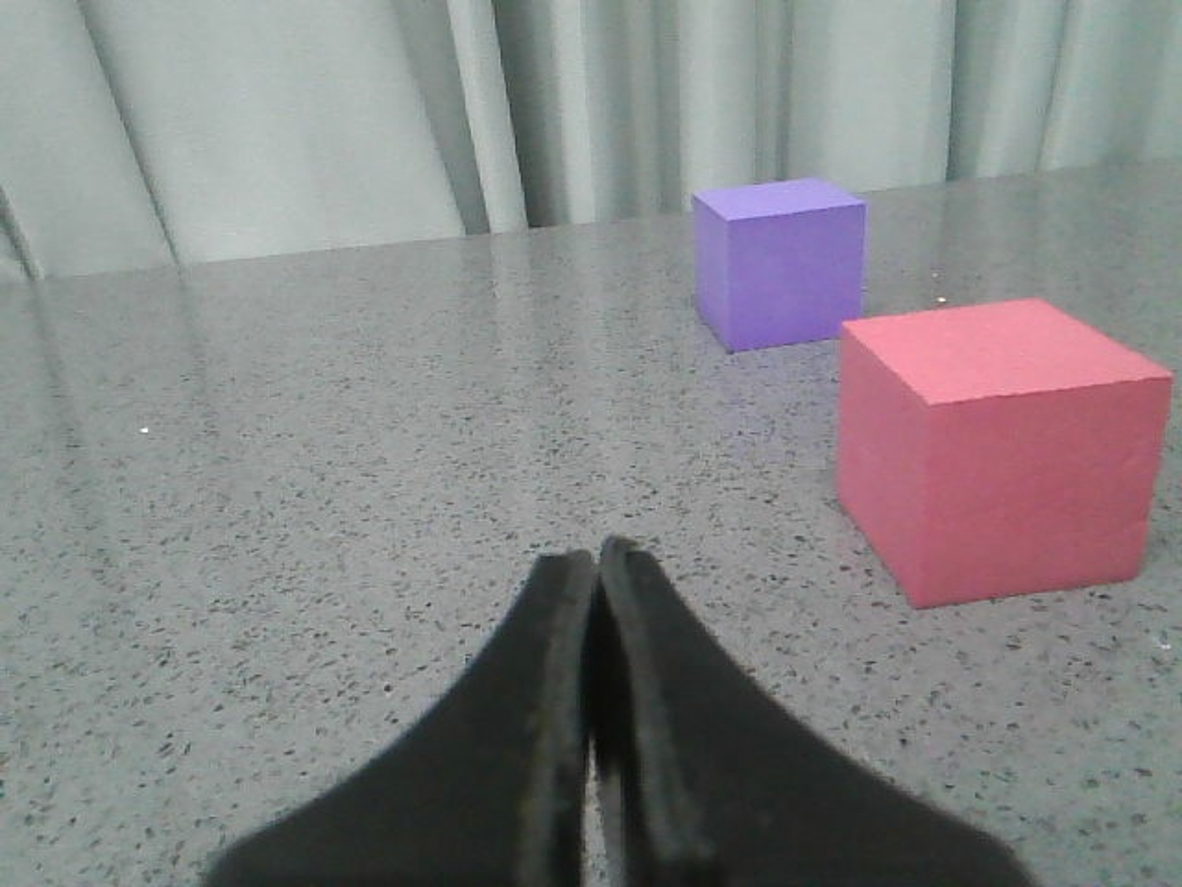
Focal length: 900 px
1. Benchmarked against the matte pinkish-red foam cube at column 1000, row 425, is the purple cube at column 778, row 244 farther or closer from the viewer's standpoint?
Farther.
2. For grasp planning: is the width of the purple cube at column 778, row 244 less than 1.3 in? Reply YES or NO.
NO.
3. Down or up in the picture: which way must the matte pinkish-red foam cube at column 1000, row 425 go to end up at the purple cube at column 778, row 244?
Up.
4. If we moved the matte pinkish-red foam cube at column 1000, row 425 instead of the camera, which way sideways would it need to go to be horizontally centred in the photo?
Left.
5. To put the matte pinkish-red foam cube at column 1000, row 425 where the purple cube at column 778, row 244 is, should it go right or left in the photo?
Left.
